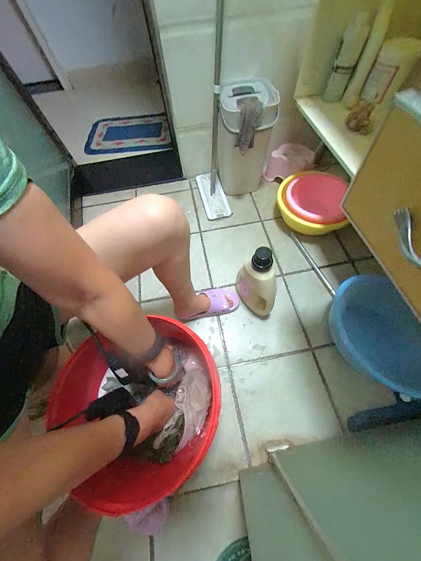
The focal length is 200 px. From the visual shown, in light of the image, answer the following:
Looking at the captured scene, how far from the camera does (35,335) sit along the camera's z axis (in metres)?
0.452

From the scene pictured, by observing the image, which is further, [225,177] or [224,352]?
[225,177]

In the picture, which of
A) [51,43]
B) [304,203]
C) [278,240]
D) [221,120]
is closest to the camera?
[221,120]

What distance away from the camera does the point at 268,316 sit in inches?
30.21

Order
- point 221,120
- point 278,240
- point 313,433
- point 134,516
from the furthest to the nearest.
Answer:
point 278,240 > point 221,120 > point 313,433 > point 134,516

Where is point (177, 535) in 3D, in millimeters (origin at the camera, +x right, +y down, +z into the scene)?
(-91, 695, 544)

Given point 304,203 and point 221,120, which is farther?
point 304,203

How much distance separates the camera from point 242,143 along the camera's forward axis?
77.5cm

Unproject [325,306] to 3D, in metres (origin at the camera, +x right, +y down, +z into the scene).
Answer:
(0.425, 0.097, 0.737)

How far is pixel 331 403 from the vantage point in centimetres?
64.1

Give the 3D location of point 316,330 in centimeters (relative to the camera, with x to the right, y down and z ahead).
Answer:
(38.0, 18.0, 71.4)

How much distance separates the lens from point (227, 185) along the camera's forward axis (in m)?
1.057

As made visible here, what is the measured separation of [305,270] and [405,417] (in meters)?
0.539

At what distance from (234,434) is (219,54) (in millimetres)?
1222

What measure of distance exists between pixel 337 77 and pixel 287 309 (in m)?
0.829

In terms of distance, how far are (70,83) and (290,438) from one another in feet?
8.978

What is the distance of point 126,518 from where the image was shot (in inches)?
20.06

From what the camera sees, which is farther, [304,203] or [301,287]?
[304,203]

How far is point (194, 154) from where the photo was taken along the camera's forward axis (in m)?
1.004

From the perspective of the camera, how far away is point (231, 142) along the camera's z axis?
2.662ft

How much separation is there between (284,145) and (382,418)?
1.196 metres

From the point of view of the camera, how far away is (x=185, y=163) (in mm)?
1060

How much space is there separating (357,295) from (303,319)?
0.191 metres
